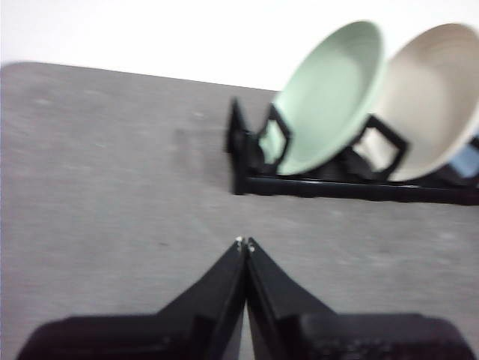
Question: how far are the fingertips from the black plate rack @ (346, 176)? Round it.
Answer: around 14 inches

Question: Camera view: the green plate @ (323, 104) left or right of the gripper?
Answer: right

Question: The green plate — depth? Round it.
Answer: around 17 inches

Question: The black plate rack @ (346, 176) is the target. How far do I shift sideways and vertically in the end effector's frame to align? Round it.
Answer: right by 5 inches and down by 3 inches

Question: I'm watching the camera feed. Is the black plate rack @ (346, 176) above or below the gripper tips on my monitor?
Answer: above

